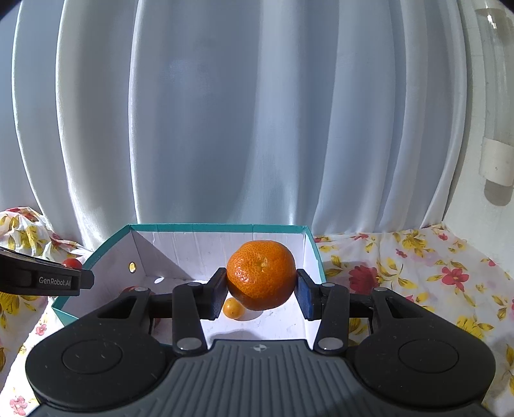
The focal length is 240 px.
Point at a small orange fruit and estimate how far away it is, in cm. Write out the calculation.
Location: (261, 269)
Edges: (259, 240), (263, 309)
Size in the image = √((263 - 259)² + (309 - 240)²) = 69 px
Actual size ≈ 3.8 cm
Depth = focal length × actual size / size in the image = 240 × 3.8 / 69 = 13.2 cm
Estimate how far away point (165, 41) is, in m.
0.28
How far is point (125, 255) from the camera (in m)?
0.34
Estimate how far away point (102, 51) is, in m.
0.27
